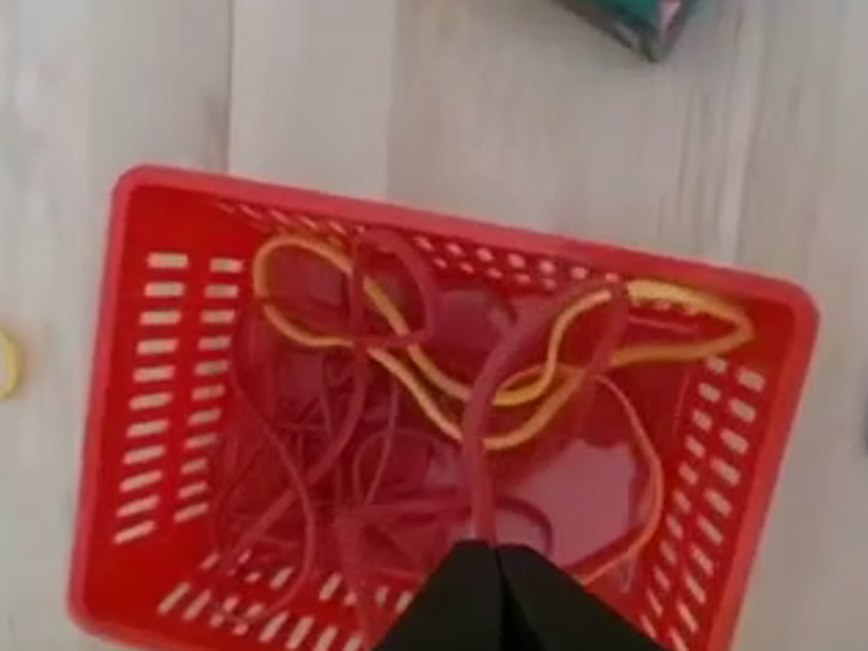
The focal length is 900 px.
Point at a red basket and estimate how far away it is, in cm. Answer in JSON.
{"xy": [147, 404], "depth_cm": 22.3}
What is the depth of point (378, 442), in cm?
25.0
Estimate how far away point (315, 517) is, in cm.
25.7
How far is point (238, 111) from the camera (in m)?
0.246
